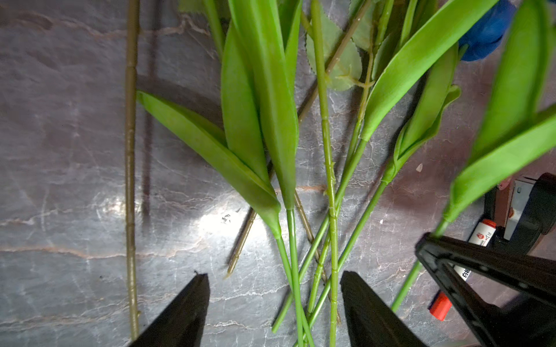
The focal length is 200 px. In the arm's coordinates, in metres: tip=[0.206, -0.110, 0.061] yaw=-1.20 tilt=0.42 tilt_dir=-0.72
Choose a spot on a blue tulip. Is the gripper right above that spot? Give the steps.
Blue tulip: pixel (483, 36)
Going straight down, the gripper lands at: (250, 229)
Error right in the picture ~ 0.175 m
Error up in the picture ~ 0.124 m
Picture right, in the arm's axes = (cos(yaw), sin(yaw)) = (cos(-1.20), sin(-1.20)) = (0.362, -0.932)
Picture up, in the arm's axes = (-sin(yaw), cos(yaw)) = (0.932, 0.362)
Move = error right * picture right + error up * picture up = 0.175 * (0.362, -0.932) + 0.124 * (0.932, 0.362) = (0.179, -0.118) m
Target = tip + move = (0.206, -0.110) + (0.179, -0.118) = (0.385, -0.228) m
Length of the move = sqrt(0.179**2 + (-0.118)**2) = 0.214 m
Lined up (within 0.02 m)? 0.214 >= 0.02, so no
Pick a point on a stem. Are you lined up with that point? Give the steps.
Stem: pixel (128, 208)
Going straight down, the gripper lands at: (250, 229)
Error right in the picture ~ -0.068 m
Error up in the picture ~ 0.026 m
Picture right, in the arm's axes = (cos(yaw), sin(yaw)) = (cos(-1.20), sin(-1.20)) = (0.362, -0.932)
Picture up, in the arm's axes = (-sin(yaw), cos(yaw)) = (0.932, 0.362)
Move = error right * picture right + error up * picture up = -0.068 * (0.362, -0.932) + 0.026 * (0.932, 0.362) = (0.000, 0.073) m
Target = tip + move = (0.206, -0.110) + (0.000, 0.073) = (0.206, -0.037) m
Length of the move = sqrt(0.000**2 + 0.073**2) = 0.073 m
Lined up (within 0.02 m)? 0.073 >= 0.02, so no
